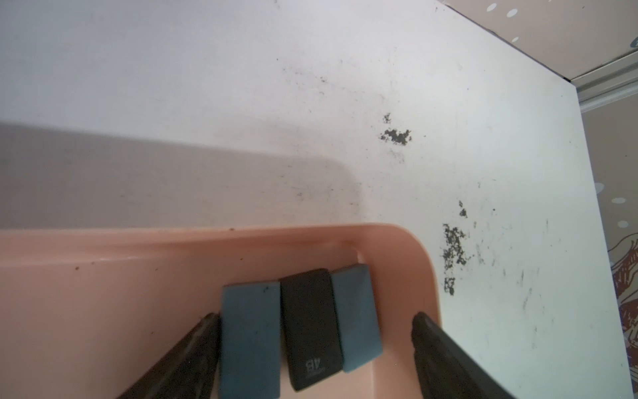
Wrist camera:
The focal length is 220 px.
Question: Moving the salmon-pink storage box near <105, 295> the greatest distance sideways to touch a side border, which border, right or left, would it touch?
Answer: right

Question: In a 1x2 grid whose cells are indexed by increasing x, which cell contains the salmon-pink storage box near <105, 295>, column 0 or column 1?
Answer: column 0

